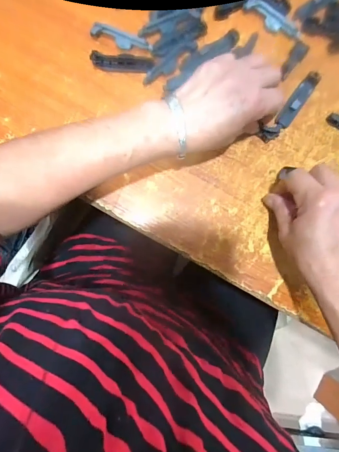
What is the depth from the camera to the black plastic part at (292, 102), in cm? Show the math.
Opposite edges: (320, 76), (262, 140)
Real size across the view ≈ 10.2 cm
Size in pixels = √((320 − 262)² + (140 − 76)²) = 86 px
Focal length ≈ 310 px
Distance from the camera = focal length × real size / size in pixels = 310 × 10.2 / 86 = 36.8 cm
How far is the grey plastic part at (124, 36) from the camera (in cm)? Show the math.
Opposite edges: (90, 28), (150, 50)
Real size across the view ≈ 7.5 cm
Size in pixels = √((150 − 90)² + (50 − 28)²) = 64 px
Distance from the camera = focal length × real size / size in pixels = 310 × 7.5 / 64 = 36.3 cm
